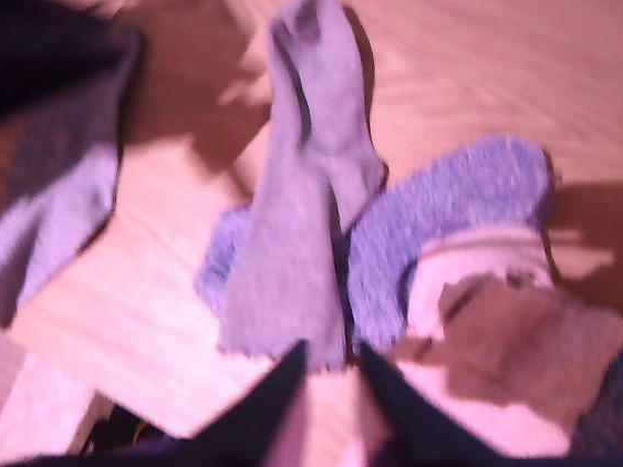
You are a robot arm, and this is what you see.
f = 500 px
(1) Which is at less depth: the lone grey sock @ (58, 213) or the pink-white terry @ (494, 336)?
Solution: The pink-white terry
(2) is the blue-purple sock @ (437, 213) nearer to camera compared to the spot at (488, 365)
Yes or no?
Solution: No
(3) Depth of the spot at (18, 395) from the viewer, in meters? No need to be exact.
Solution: 1.19 m
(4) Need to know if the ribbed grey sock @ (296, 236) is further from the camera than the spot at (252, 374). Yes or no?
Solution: No
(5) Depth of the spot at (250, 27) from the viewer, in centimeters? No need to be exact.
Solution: 35 cm
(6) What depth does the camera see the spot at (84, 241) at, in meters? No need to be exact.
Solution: 0.36 m
